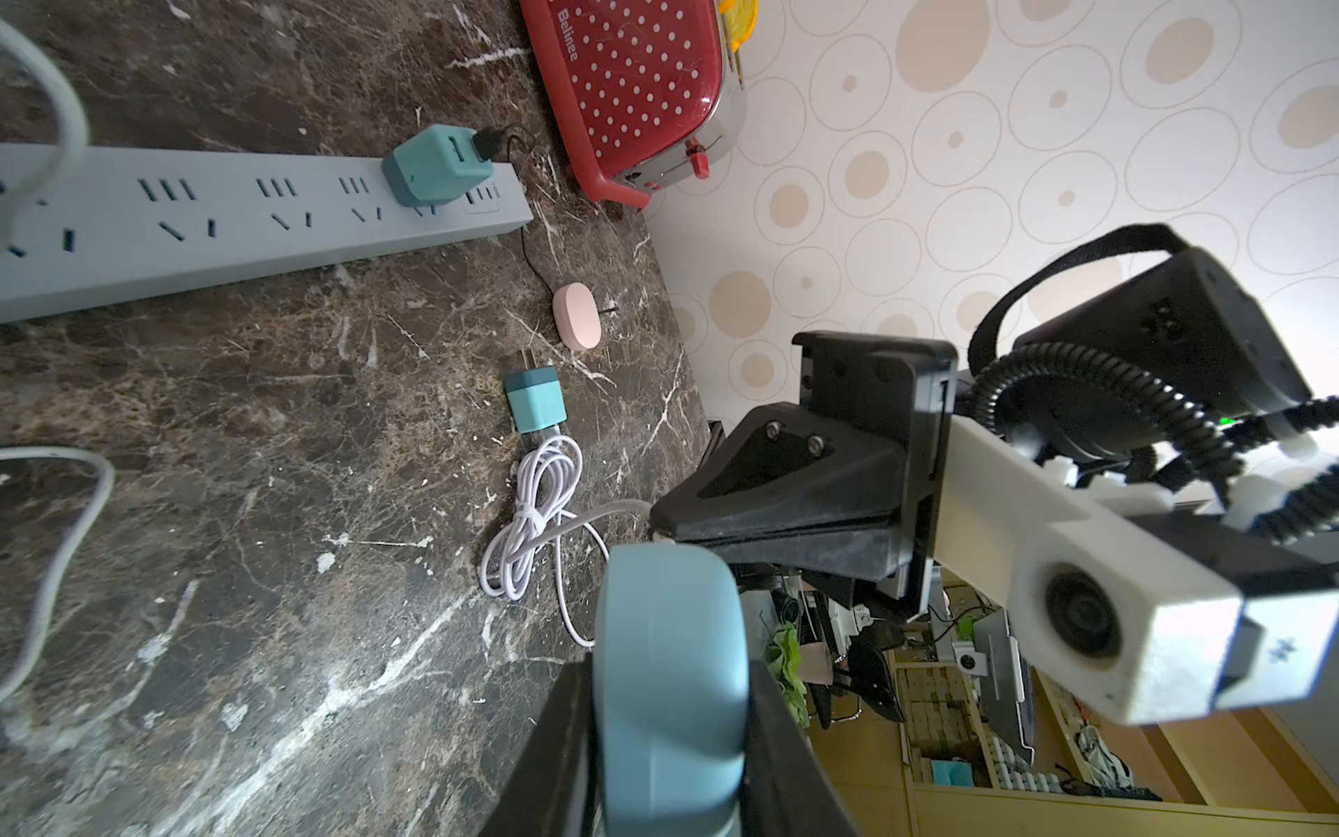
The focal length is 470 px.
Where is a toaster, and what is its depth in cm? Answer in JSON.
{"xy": [639, 62], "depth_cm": 46.4}
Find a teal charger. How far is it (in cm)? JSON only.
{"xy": [434, 167], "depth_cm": 25.7}
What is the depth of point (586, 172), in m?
0.51
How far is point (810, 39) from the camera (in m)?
0.63
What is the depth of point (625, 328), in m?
0.59
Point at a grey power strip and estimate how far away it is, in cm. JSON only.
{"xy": [155, 222], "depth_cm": 17.4}
